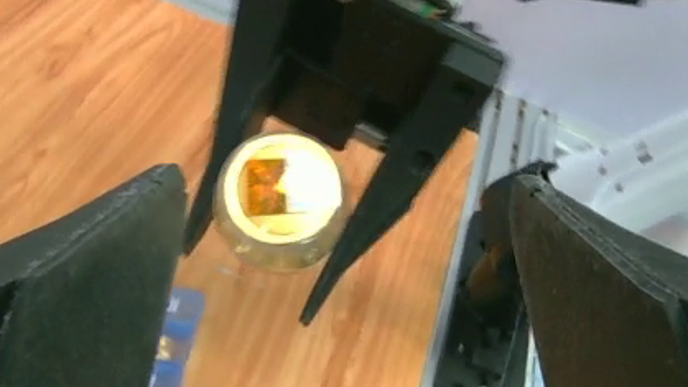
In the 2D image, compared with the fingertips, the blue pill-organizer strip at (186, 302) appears lower.
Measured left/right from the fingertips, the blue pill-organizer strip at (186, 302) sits 11.5 centimetres left.
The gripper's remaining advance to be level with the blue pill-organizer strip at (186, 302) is 10.7 centimetres.
